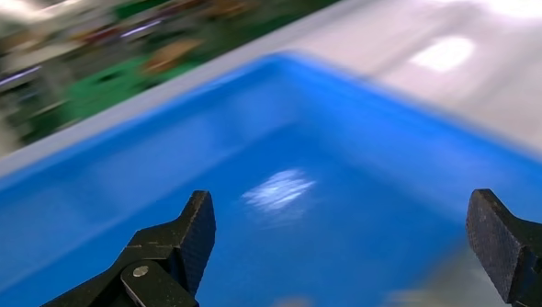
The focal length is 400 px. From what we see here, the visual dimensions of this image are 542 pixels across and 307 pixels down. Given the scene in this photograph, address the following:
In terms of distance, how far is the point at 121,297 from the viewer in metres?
0.108

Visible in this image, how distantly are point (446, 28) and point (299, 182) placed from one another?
343 millimetres

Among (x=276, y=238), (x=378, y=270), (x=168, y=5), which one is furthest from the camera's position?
(x=168, y=5)

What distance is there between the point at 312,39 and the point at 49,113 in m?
2.078

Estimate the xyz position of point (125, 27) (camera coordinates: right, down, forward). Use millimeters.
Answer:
(-987, -862, 2899)

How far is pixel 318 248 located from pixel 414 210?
9.1cm

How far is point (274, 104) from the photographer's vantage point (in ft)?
1.533

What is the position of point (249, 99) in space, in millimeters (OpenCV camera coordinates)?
(-23, -59, 453)

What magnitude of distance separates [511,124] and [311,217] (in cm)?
21.7

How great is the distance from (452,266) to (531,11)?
16.97 inches

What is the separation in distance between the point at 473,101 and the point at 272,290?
29.5 cm

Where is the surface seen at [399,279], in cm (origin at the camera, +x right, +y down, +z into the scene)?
(9.7, 9.6, 29.1)

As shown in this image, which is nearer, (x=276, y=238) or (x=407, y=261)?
(x=407, y=261)

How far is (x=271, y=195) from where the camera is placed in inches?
15.55

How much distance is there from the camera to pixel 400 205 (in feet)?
1.136

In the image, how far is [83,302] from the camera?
99 millimetres

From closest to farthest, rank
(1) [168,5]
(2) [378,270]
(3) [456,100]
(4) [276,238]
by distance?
(2) [378,270], (4) [276,238], (3) [456,100], (1) [168,5]

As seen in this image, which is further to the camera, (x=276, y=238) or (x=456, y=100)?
(x=456, y=100)

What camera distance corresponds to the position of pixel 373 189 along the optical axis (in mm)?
368

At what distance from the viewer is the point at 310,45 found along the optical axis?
63.9 centimetres

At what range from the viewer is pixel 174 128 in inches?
16.54

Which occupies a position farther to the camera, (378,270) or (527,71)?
(527,71)

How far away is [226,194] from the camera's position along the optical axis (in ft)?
1.344
